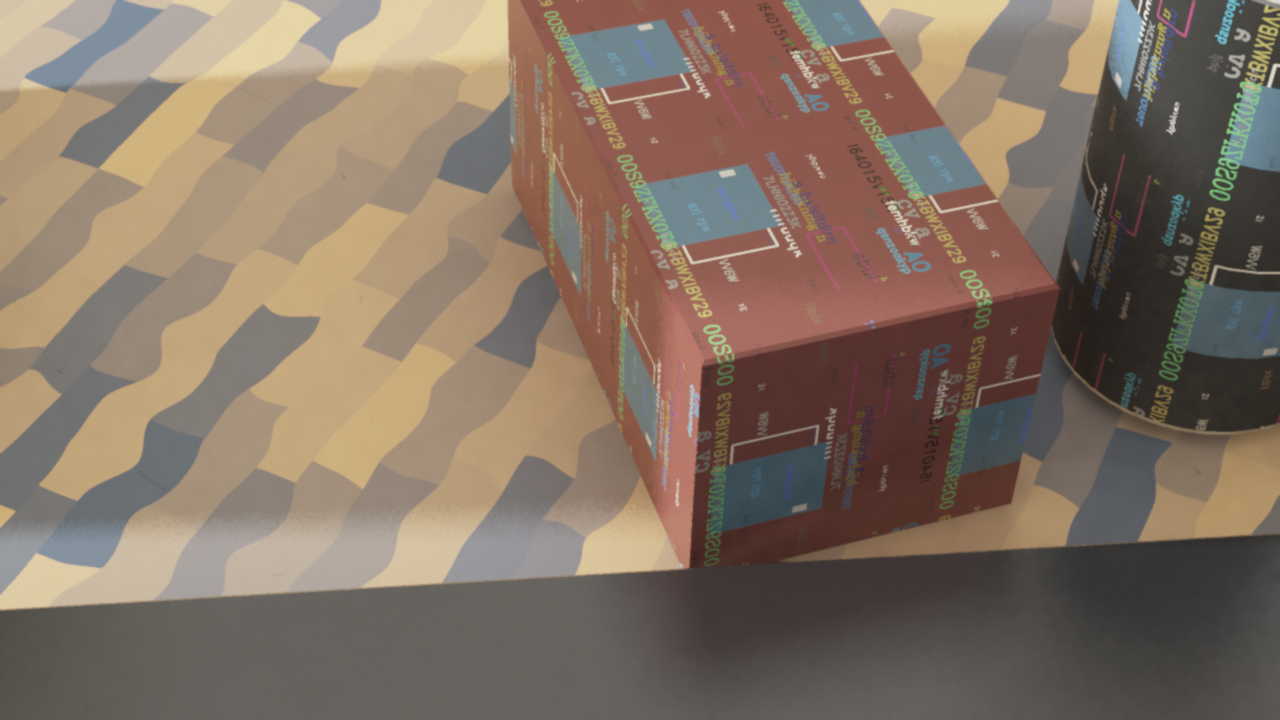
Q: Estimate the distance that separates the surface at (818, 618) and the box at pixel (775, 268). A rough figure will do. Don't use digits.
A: seventy-one millimetres
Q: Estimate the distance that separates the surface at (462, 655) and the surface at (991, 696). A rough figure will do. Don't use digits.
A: one hundred three millimetres
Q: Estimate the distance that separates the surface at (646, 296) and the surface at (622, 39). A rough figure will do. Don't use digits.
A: seventy-three millimetres
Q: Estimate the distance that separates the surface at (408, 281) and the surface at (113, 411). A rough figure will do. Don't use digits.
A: seventy-seven millimetres
